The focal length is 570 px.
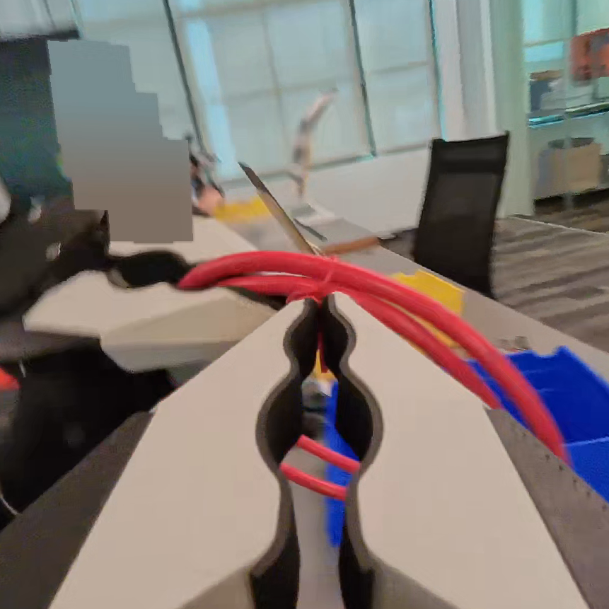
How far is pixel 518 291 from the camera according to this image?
335.5cm

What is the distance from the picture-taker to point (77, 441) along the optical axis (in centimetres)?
21.6

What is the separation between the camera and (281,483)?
80mm

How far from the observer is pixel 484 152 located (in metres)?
1.669

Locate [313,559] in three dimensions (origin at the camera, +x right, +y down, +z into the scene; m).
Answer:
(0.010, 0.253, 0.535)

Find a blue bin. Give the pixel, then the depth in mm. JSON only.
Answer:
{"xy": [591, 414], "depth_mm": 575}

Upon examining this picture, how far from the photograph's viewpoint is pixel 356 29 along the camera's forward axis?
5229 millimetres

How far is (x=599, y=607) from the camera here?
0.200 feet

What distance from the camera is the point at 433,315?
5.62 inches

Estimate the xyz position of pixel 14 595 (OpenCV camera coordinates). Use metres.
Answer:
(-0.033, 0.034, 0.064)

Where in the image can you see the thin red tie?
[308,290]

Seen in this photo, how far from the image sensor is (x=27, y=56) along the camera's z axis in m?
3.433

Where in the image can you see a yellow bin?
(433,288)
